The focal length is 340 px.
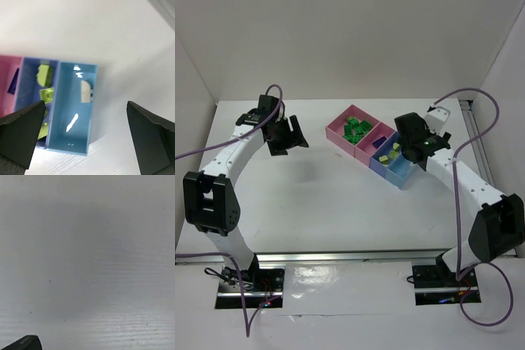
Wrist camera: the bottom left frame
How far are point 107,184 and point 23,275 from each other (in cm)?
9.5

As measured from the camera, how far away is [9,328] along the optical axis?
10.84 inches

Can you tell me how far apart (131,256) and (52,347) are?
105 millimetres

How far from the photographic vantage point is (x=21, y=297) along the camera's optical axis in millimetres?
271

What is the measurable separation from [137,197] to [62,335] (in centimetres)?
13.1

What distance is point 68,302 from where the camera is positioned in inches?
11.07

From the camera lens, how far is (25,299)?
0.272 m

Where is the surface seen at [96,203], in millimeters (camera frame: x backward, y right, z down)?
(-265, 8, -44)

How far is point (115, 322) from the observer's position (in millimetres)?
297

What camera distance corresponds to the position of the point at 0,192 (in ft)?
0.813

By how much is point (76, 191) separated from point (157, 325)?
14.3 cm

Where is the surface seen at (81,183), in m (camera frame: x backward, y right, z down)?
(-0.259, -0.004, -0.057)

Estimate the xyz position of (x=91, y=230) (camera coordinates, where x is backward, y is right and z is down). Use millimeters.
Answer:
(-270, 4, -24)

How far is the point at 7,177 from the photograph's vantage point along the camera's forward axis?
0.246m

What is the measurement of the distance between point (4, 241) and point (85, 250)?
61 mm

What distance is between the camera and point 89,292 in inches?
11.17

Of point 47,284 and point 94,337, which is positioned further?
point 94,337

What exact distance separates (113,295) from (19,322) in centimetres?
8.2

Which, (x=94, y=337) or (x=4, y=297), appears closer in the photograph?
(x=4, y=297)

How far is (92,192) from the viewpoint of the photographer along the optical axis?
262 mm
